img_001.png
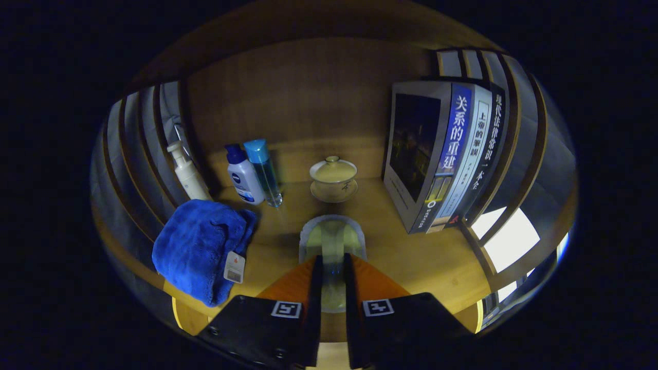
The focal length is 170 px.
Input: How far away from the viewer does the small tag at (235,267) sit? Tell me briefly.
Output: 18.3 cm or so.
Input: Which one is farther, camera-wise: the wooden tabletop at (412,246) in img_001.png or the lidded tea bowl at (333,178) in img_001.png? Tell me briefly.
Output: My answer is the lidded tea bowl.
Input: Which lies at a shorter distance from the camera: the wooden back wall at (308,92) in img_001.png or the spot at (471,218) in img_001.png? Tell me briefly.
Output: It looks like the spot at (471,218) in img_001.png is nearer.
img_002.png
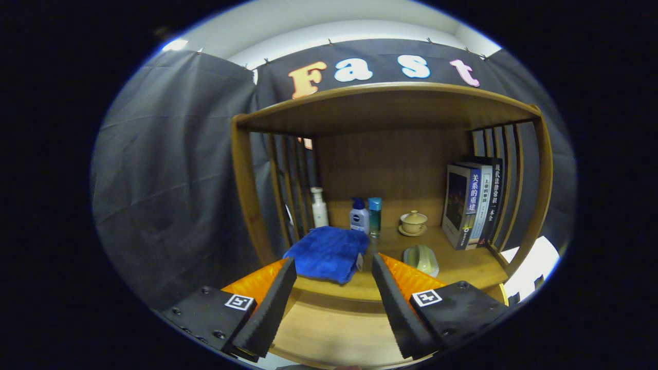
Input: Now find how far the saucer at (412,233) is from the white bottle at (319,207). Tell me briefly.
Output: That's roughly 31.3 cm.
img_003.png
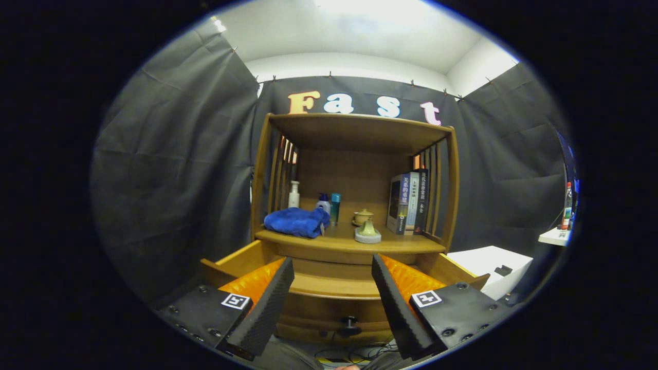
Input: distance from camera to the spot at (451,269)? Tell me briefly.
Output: I'd estimate 30.9 cm.
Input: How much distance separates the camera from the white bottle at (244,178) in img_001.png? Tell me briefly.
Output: Its depth is about 27.8 cm.
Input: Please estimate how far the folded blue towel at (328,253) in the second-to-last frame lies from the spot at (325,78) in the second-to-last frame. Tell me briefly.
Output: Close to 119.7 cm.
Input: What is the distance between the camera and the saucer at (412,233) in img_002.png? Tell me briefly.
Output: It's 47.8 cm away.
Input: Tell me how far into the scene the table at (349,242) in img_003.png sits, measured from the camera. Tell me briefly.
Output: It's roughly 46.7 cm from the lens.
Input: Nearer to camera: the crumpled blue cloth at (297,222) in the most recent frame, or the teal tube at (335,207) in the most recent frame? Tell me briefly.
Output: I'd say the crumpled blue cloth.
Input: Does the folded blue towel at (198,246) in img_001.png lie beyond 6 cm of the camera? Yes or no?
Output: yes
